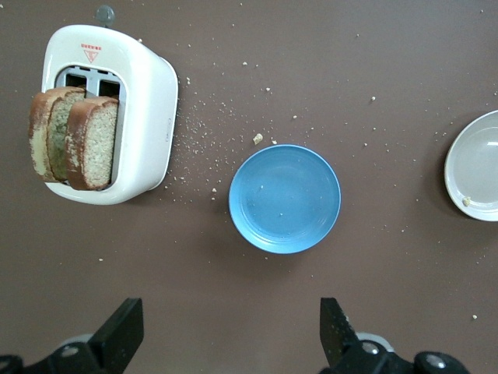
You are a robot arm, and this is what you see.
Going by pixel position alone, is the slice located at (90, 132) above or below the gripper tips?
In the photo, the slice located at (90, 132) is above the gripper tips.
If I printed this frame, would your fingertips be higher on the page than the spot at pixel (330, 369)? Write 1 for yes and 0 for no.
1.
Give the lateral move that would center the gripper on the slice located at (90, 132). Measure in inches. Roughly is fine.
Looks like 6 inches to the left.
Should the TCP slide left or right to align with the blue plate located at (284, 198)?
Right!
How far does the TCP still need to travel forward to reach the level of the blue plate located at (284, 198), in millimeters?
Around 388 millimeters to go.
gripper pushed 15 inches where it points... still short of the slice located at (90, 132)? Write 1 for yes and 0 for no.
0
